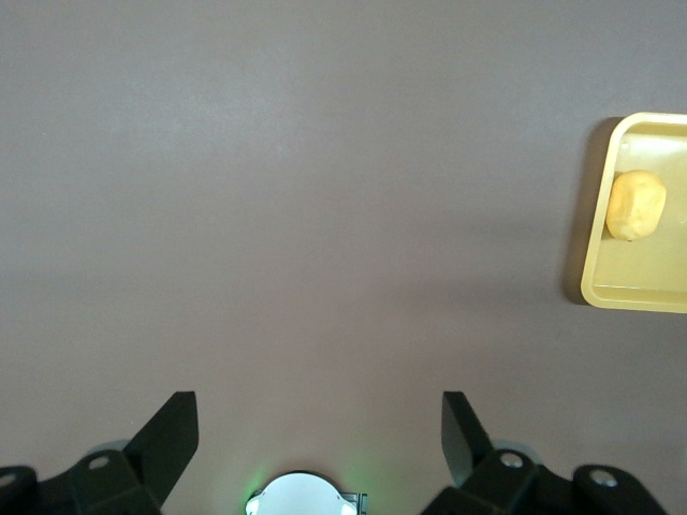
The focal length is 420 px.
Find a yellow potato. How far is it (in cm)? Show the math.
Position in the image: (638, 192)
Edges: (628, 239), (643, 170)
Apparent span = √((643 - 628)² + (239 - 170)²) = 71 px
Physical span ≈ 9.1 cm
Distance from the camera = focal length · physical span / apparent span = 420 · 9.1 / 71 = 53.8 cm
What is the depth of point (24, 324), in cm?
66.0
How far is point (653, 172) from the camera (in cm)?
56.6
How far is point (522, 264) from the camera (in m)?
0.599
